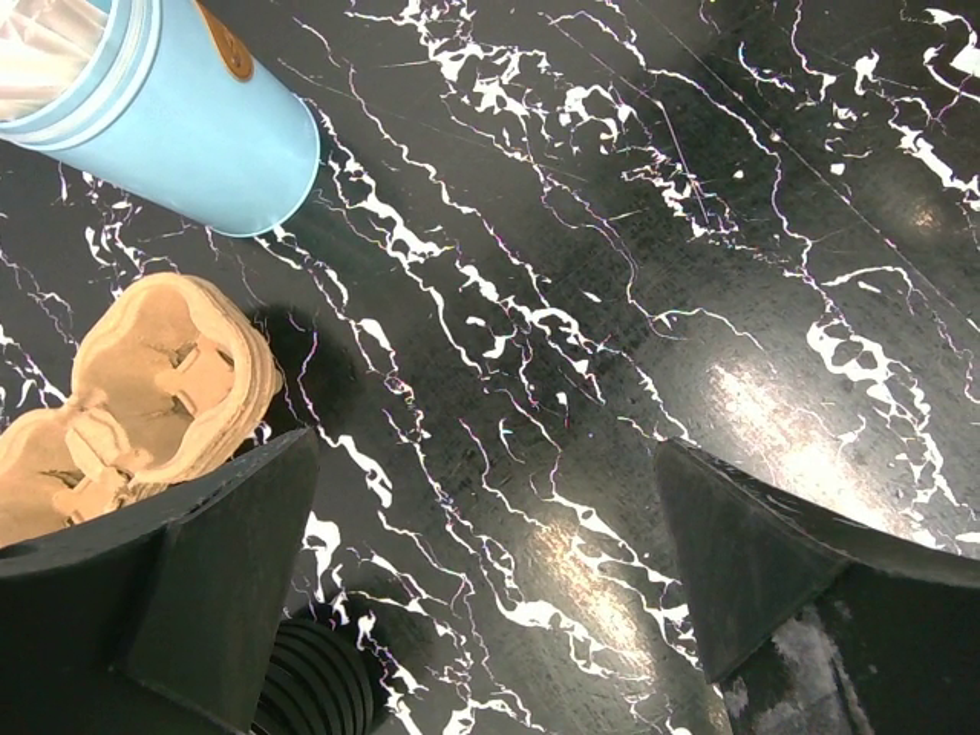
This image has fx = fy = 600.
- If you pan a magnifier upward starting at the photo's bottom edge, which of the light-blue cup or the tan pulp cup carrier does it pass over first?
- The tan pulp cup carrier.
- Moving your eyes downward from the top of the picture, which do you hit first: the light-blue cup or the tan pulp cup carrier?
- The light-blue cup.
